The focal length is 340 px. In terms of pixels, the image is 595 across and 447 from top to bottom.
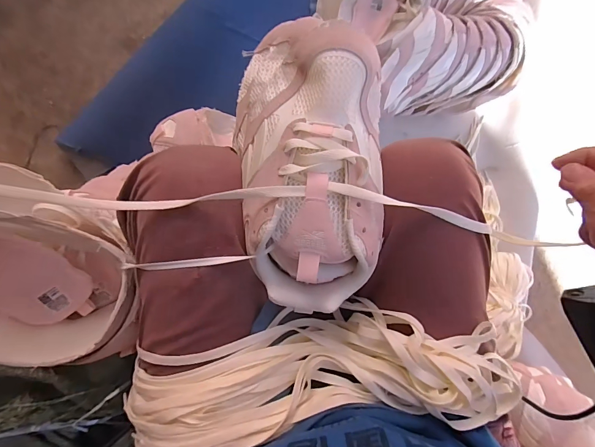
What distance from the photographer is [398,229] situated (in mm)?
277

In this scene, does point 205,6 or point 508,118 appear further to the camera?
point 508,118

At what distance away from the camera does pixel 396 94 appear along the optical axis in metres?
0.59

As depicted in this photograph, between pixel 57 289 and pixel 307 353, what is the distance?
0.25 m

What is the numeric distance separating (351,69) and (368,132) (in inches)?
2.04

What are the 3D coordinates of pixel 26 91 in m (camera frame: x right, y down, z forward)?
(-0.527, -0.257, 0.678)

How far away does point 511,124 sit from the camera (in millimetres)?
723

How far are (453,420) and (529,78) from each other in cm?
114.7

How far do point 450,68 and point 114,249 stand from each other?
58.9 centimetres

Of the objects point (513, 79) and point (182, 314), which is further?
point (513, 79)

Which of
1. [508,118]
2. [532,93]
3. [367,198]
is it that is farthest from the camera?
[532,93]

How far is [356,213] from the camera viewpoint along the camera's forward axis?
0.25 m

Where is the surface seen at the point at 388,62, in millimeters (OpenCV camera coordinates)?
(150, -266, 555)

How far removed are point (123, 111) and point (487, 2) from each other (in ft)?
2.36

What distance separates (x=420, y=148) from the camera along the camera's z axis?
27.8 centimetres

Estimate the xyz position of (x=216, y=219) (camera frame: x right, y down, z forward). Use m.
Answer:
(-0.063, -0.003, 0.270)

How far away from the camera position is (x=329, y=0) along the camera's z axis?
0.72 m

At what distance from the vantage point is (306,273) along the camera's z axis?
257 millimetres

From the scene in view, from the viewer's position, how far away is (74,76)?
683 mm

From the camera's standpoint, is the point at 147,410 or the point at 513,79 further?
the point at 513,79

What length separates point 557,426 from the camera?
557 mm

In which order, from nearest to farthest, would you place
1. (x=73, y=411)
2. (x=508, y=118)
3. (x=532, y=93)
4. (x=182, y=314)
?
(x=182, y=314) → (x=73, y=411) → (x=508, y=118) → (x=532, y=93)

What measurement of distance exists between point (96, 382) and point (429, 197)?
602 millimetres
